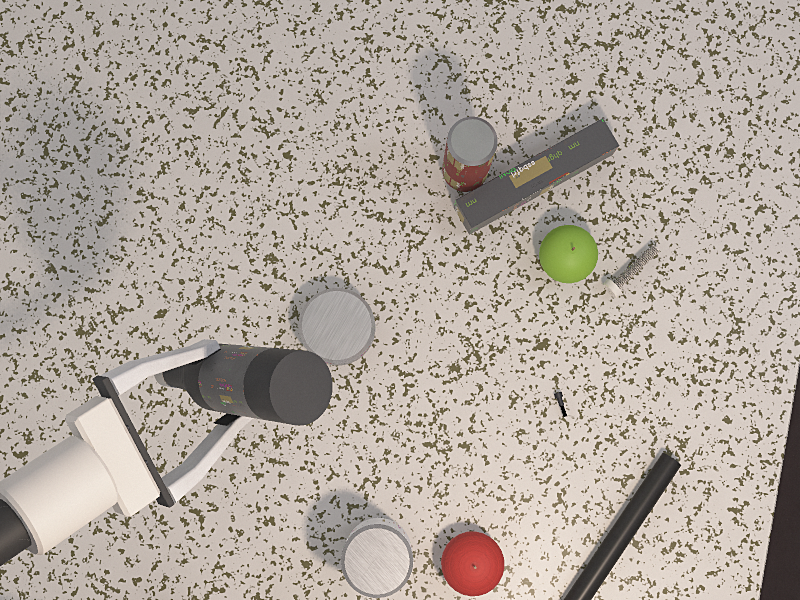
Prompt: Distance of the can @ (337, 326) from the lens (feet)?
Response: 4.2

Prompt: does the camera sit more than 1.9 ft from the box @ (535, 176)
(Y/N)
Response: Y.

Prompt: Which of the bottle @ (257, 383) and the point at (357, 317) is at the front, depth-wise?
Response: bottle @ (257, 383)

Prompt: Quick one: depth of the point at (476, 193) (feet)?
Response: 4.2

Prompt: In this image, which is closer: the point at (667, 35) or the point at (20, 526)?
Response: point at (20, 526)

Prompt: What depth does the camera see the point at (43, 392) at (feet)?
Response: 4.3

Prompt: From the bottle @ (257, 383), how far is the can @ (337, 326) (feet)?
Response: 1.2

Prompt: From where this photo was taken, how far away is the point at (555, 528) (feet)?
Response: 4.2

